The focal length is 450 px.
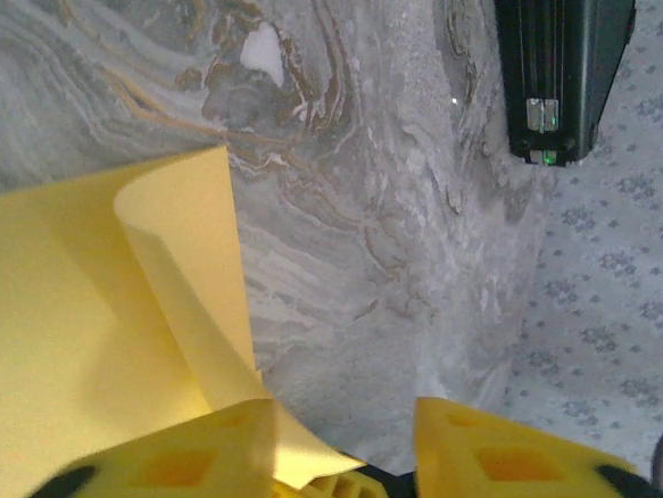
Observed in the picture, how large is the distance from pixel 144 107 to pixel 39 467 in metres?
0.103

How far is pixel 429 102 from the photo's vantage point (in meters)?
0.265

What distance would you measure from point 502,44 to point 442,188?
127 mm

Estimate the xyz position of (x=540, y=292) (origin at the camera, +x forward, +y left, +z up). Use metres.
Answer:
(0.707, -0.335, -0.070)

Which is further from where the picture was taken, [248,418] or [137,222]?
[137,222]

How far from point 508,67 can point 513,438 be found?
346 mm

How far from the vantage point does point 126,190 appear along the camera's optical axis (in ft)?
0.404

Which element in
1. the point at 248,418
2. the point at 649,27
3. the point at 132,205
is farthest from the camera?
the point at 649,27

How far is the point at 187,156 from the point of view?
0.458 feet

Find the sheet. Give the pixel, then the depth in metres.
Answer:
[69, 323], 0.118 metres

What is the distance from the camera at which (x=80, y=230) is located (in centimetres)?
11.5

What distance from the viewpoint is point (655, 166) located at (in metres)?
0.629

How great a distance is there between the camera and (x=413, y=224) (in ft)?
0.924

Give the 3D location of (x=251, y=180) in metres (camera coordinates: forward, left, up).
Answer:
(0.164, 0.029, 0.025)

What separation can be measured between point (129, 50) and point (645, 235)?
0.721 m

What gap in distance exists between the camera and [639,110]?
0.644m

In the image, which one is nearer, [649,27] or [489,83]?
[489,83]

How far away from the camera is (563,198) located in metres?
0.695
